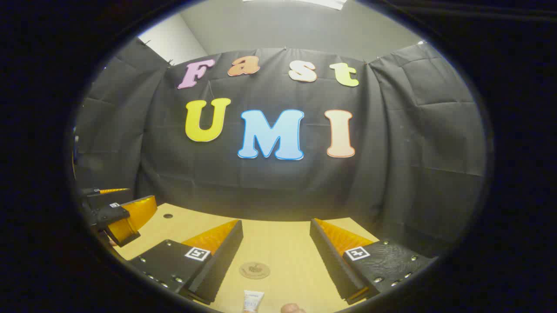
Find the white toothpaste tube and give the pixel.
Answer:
[253,301]

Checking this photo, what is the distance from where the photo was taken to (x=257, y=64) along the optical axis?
691 millimetres

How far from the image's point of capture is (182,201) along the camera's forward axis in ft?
2.032

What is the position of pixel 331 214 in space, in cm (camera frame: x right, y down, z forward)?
(27.1, 32.4, 64.0)

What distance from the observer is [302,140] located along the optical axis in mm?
669

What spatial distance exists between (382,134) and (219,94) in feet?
3.269

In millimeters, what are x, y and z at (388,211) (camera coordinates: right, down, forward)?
(632, 334, 569)

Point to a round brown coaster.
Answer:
(254, 270)

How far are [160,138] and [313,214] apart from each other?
1.011 meters

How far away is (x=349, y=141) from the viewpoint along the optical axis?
0.667 metres

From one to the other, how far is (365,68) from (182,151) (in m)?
1.454

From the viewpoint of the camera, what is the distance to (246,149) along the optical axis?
2.174ft

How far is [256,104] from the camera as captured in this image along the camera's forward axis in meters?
0.675

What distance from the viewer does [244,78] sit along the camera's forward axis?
681 millimetres

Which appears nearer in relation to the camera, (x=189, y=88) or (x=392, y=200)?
(x=392, y=200)

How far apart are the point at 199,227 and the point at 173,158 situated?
45.8 cm

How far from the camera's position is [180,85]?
645mm
